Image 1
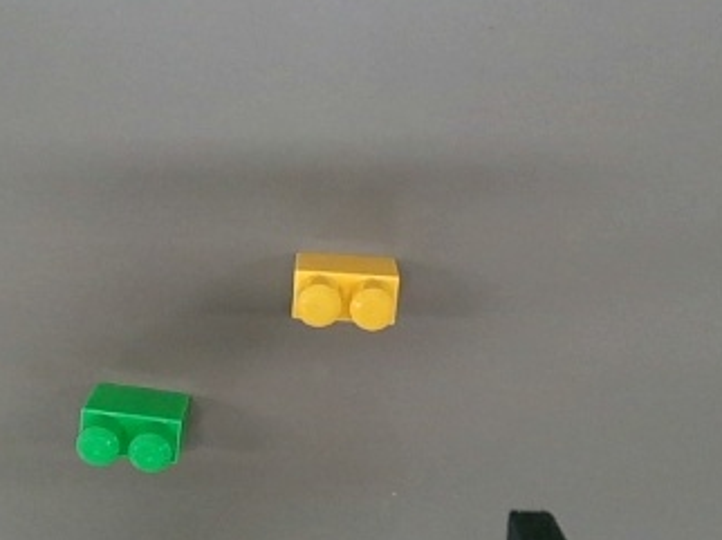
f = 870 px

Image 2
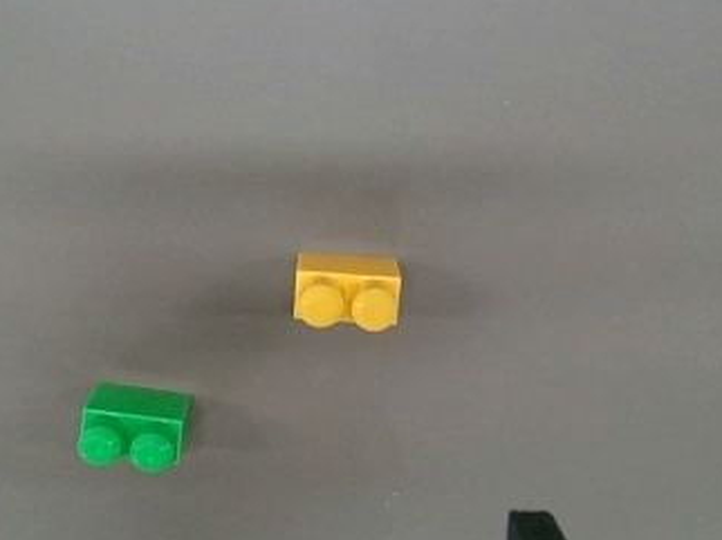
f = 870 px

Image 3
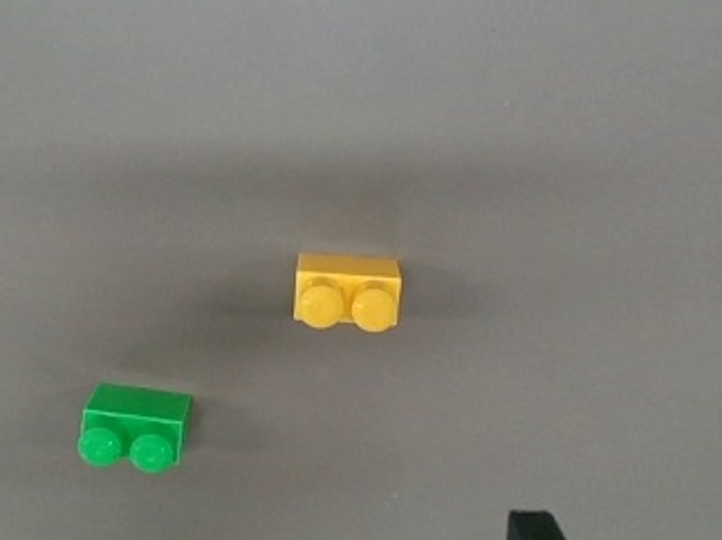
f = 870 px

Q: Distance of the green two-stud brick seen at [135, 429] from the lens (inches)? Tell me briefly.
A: I'd estimate 21.1 inches.
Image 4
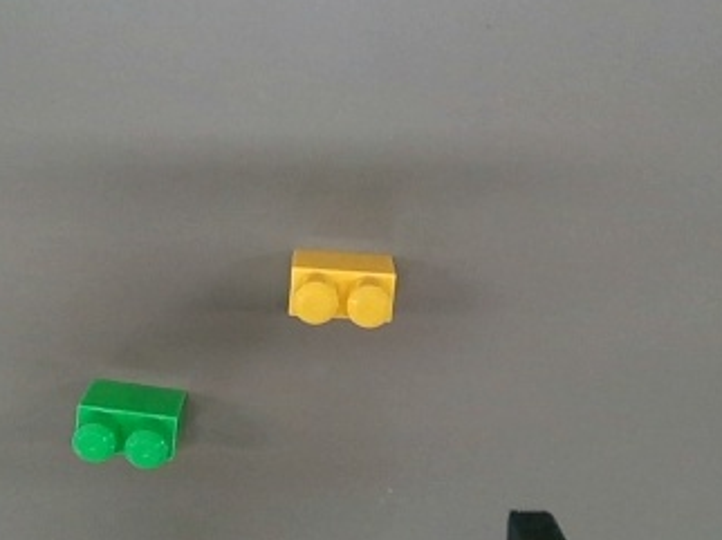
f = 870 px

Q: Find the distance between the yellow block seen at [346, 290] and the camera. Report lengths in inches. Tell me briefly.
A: Depth: 20.4 inches.
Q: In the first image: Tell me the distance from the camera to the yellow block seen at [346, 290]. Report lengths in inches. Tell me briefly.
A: Depth: 20.2 inches.
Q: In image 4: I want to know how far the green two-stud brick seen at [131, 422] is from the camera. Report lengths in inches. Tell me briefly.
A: Its depth is about 21.1 inches.
